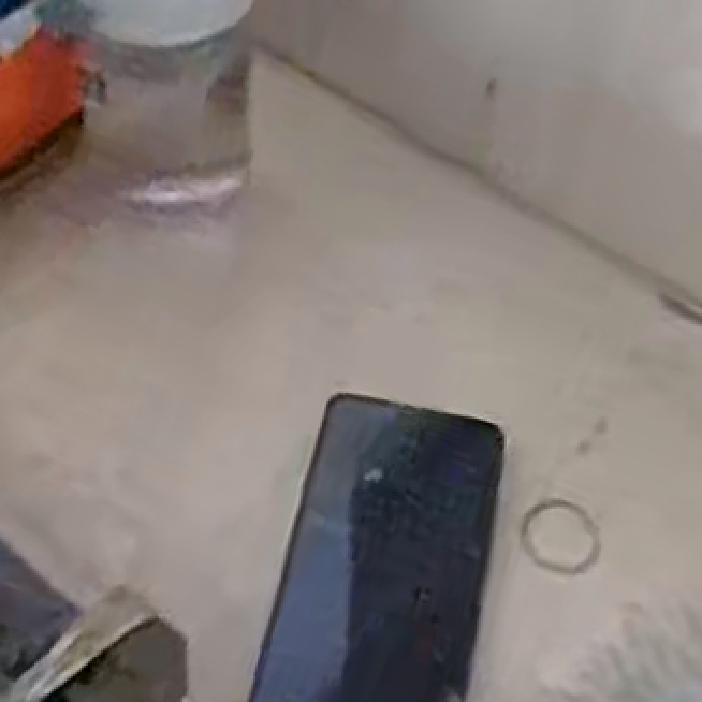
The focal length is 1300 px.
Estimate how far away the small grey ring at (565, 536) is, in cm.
53.1
